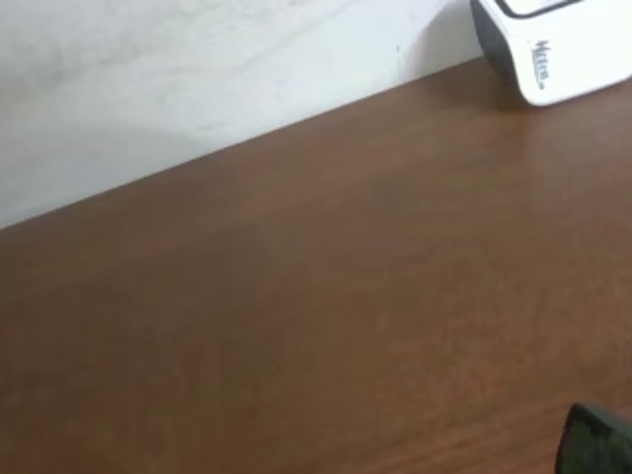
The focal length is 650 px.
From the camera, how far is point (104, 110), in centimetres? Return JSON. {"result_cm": 60.0}
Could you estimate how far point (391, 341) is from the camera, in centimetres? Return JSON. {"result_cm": 34.7}
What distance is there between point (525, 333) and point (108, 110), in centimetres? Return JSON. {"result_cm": 43.9}
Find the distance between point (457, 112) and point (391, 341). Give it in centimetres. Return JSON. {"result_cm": 26.3}
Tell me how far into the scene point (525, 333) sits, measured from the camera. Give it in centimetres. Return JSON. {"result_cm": 32.7}
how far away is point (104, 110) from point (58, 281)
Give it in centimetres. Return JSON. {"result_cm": 18.5}
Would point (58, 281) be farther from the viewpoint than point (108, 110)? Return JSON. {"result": false}
